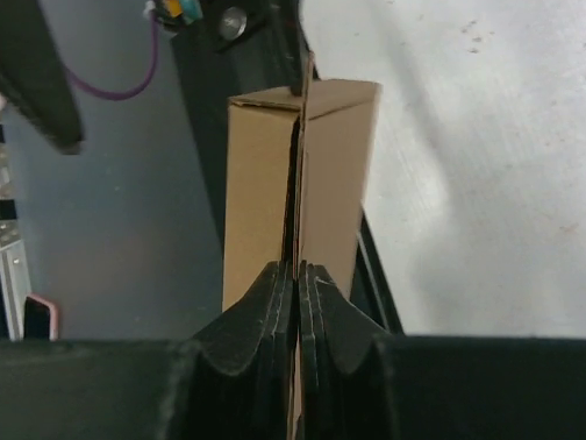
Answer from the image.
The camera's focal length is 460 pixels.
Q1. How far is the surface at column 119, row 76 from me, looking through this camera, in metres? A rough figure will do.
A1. 0.52 metres

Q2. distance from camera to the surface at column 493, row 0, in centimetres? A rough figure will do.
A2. 29 centimetres

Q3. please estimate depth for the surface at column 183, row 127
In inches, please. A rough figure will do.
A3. 18 inches

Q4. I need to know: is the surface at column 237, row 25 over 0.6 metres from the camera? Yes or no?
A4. no

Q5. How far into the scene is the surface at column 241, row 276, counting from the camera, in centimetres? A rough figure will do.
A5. 16 centimetres

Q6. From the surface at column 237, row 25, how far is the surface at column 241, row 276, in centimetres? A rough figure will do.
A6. 32 centimetres

